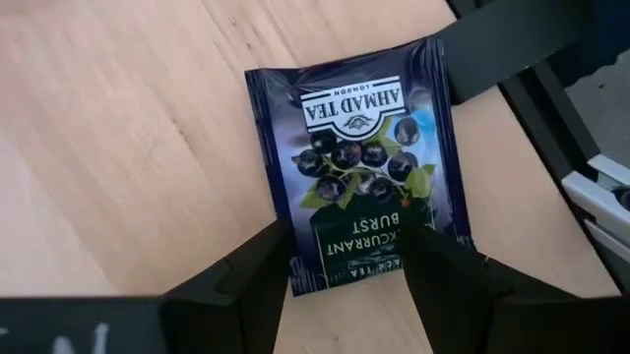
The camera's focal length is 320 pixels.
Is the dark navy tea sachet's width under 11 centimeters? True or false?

True

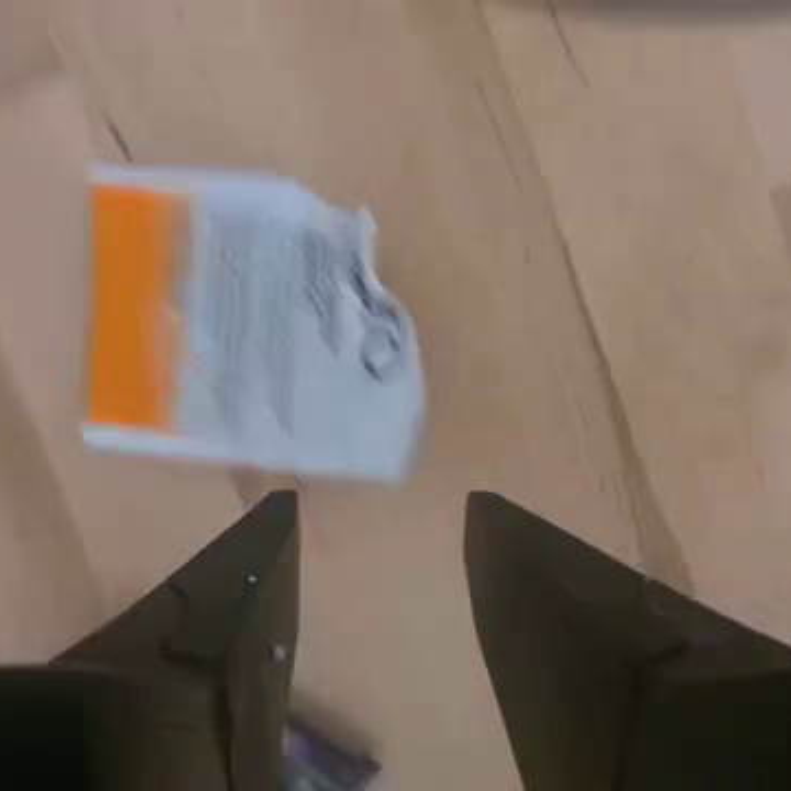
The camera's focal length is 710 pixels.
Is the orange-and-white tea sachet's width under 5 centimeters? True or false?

False

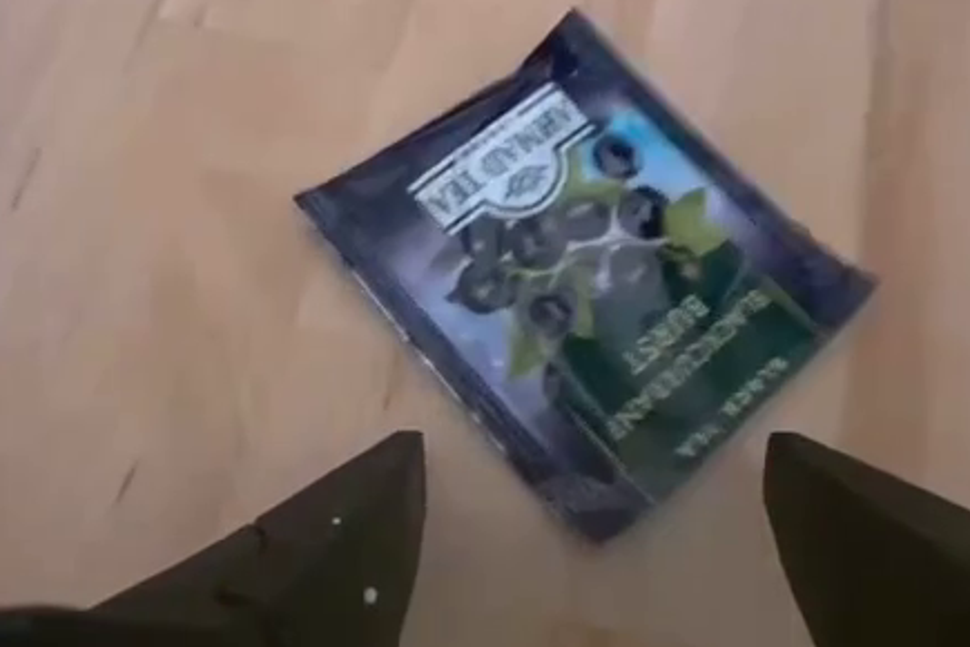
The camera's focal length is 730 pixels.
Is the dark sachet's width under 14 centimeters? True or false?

True

